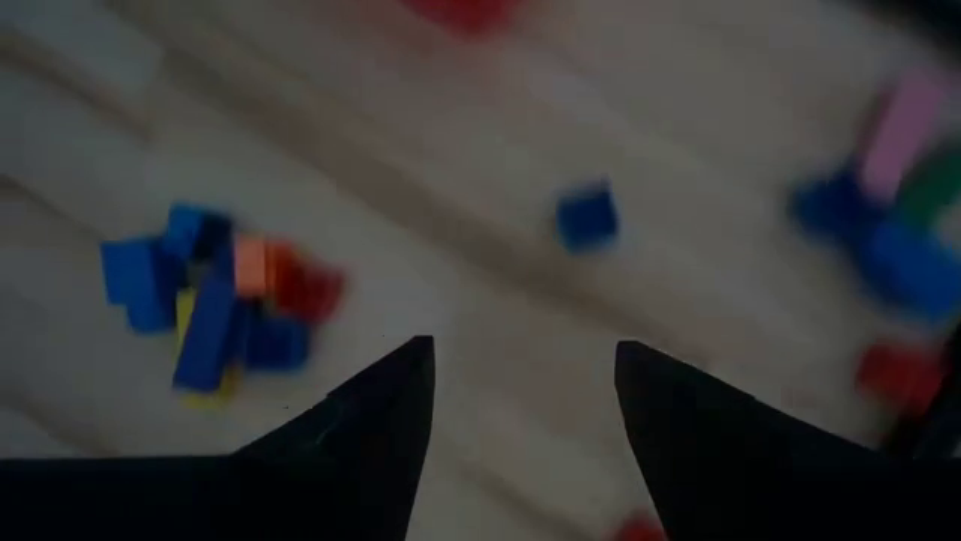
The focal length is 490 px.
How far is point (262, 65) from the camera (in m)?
0.322
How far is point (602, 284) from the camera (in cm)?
31.1
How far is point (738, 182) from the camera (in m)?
0.305
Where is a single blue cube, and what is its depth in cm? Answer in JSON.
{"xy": [586, 214], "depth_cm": 29.6}
